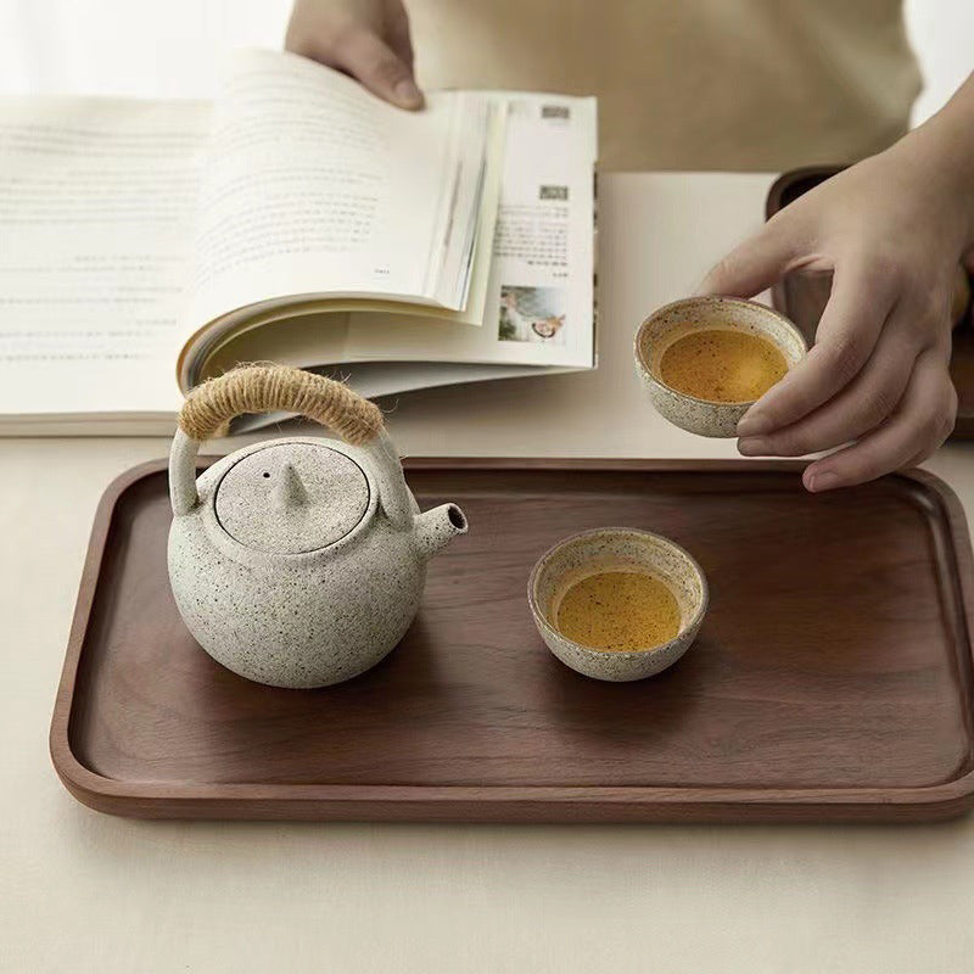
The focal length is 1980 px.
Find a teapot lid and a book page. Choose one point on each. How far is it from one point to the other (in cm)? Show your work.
Teapot lid: at (291, 498), depth ≈ 76.7 cm
Book page: at (331, 191), depth ≈ 94.9 cm
Gap in the image plane ≈ 14.6 cm
Depth gap = 94.9 - 76.7 = 18.2 cm
Distance = √(gap in the image plane² + depth gap²) = √(14.6² + 18.2²) = 23.3 cm
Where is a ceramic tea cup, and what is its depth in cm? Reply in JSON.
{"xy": [616, 560], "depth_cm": 82.6}
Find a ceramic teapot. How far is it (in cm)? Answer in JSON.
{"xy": [297, 533], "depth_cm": 76.2}
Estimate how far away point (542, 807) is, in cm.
76.5
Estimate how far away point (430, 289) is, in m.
0.91
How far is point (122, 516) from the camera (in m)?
0.88
